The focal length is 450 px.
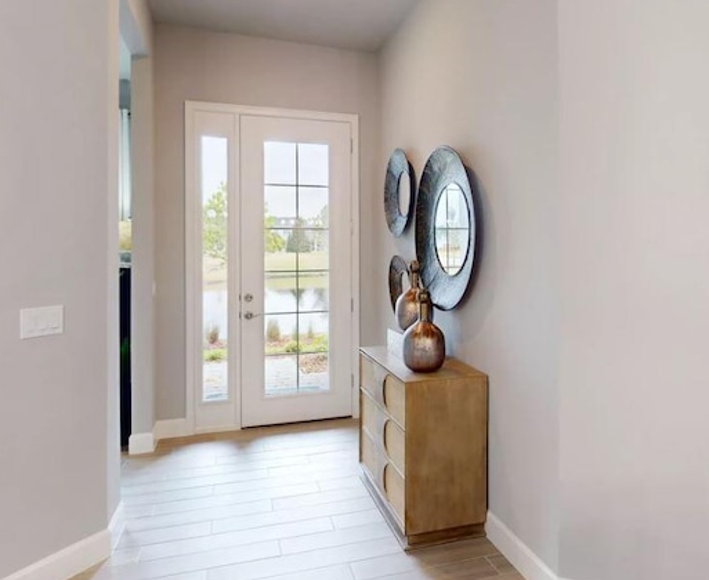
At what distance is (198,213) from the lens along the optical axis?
10.9ft

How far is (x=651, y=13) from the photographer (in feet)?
5.27

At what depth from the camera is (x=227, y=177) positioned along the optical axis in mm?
3381

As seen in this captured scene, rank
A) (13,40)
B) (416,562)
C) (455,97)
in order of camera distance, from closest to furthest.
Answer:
1. (13,40)
2. (416,562)
3. (455,97)

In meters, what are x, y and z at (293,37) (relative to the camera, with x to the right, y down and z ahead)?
(-0.48, -1.97, 3.43)

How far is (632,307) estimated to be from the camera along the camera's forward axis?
1.71 metres

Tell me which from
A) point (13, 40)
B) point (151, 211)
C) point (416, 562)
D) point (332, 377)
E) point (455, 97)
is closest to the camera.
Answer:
point (13, 40)

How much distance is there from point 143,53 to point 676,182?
10.2ft

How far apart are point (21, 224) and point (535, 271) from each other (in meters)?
2.07

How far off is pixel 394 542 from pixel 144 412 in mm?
1920

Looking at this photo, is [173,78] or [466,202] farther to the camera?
[173,78]

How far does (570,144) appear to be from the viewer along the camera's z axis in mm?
1735

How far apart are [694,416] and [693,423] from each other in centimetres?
3

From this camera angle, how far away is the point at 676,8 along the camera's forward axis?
1573mm

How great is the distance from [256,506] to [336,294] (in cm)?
173

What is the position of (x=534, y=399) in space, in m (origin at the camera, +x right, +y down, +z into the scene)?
(0.73, 0.45, 1.92)

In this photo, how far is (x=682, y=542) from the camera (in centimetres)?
169

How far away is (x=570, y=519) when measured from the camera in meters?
1.79

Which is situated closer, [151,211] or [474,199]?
[474,199]

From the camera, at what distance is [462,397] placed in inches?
86.4

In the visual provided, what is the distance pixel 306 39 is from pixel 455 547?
3517 millimetres

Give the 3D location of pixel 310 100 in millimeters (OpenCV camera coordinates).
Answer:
(-361, -1527, 3557)

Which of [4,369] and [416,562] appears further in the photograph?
[416,562]
